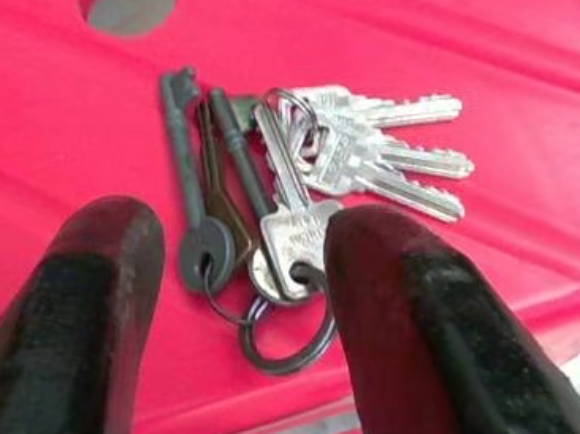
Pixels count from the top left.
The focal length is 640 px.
Taking the point at [53, 289] as the reference, the point at [449, 239] is farther away by 11 cm.
The distance from the point at [449, 239] to the point at [476, 70] is 5 cm.
As the crow flies, the point at [18, 167] to the point at [92, 157] is 2 cm.
